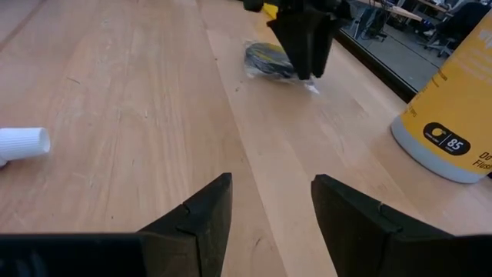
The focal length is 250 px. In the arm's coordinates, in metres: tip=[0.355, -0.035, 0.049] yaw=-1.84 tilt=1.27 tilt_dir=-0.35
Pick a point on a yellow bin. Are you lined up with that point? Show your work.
Yellow bin: pixel (441, 129)
Where the gripper would land, going straight down: (238, 248)
Error right in the picture ~ 0.192 m
Error up in the picture ~ 0.129 m
Picture right, in the arm's axes = (cos(yaw), sin(yaw)) = (cos(-1.84), sin(-1.84)) = (-0.266, -0.964)
Picture up, in the arm's axes = (-sin(yaw), cos(yaw)) = (0.964, -0.266)
Move = error right * picture right + error up * picture up = 0.192 * (-0.266, -0.964) + 0.129 * (0.964, -0.266) = (0.073, -0.219) m
Goal = tip + move = (0.355, -0.035) + (0.073, -0.219) = (0.428, -0.254) m
Length of the move = sqrt(0.073**2 + (-0.219)**2) = 0.231 m
Lined up (within 0.02 m)? 0.231 >= 0.02, so no
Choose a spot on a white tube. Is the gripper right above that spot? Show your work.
White tube: pixel (24, 141)
Where the gripper would land, going straight down: (238, 248)
Error right in the picture ~ -0.125 m
Error up in the picture ~ 0.028 m
Picture right, in the arm's axes = (cos(yaw), sin(yaw)) = (cos(-1.84), sin(-1.84)) = (-0.266, -0.964)
Picture up, in the arm's axes = (-sin(yaw), cos(yaw)) = (0.964, -0.266)
Move = error right * picture right + error up * picture up = -0.125 * (-0.266, -0.964) + 0.028 * (0.964, -0.266) = (0.060, 0.113) m
Goal = tip + move = (0.355, -0.035) + (0.060, 0.113) = (0.415, 0.078) m
Length of the move = sqrt(0.060**2 + 0.113**2) = 0.128 m
Lined up (within 0.02 m)? 0.128 >= 0.02, so no
